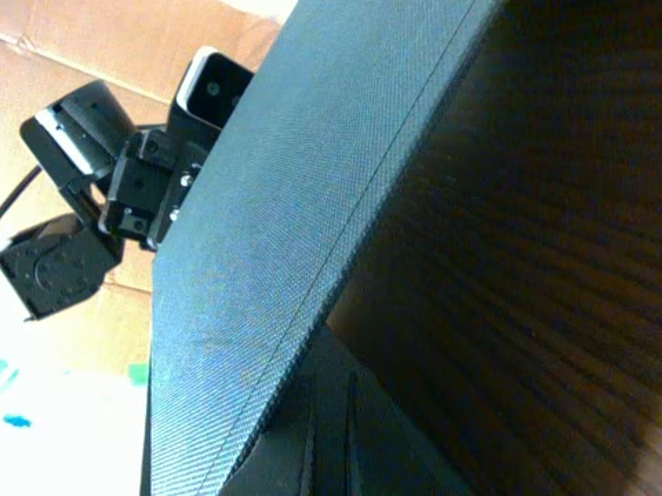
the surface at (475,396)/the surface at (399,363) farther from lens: surface at (399,363)
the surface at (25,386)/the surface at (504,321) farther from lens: surface at (25,386)
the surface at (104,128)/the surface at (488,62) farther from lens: surface at (104,128)
